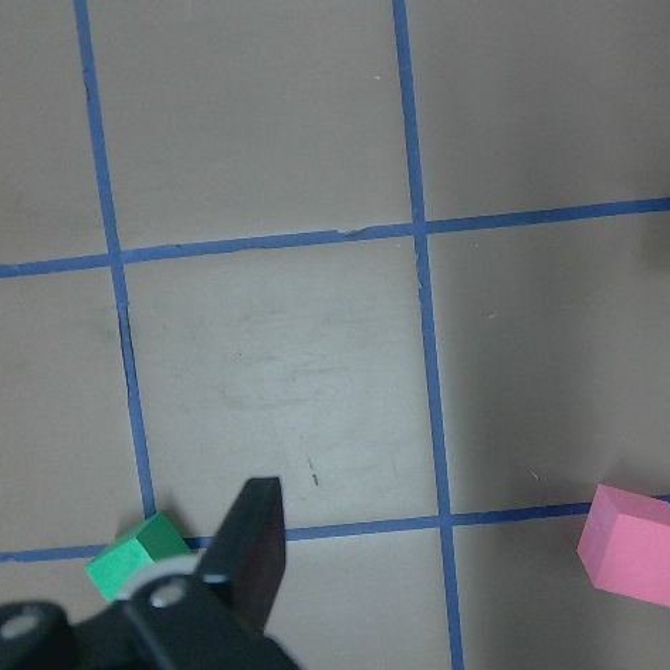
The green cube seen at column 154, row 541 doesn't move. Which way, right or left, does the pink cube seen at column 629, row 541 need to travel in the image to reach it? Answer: Left
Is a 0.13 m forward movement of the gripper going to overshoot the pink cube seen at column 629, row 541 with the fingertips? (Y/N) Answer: N
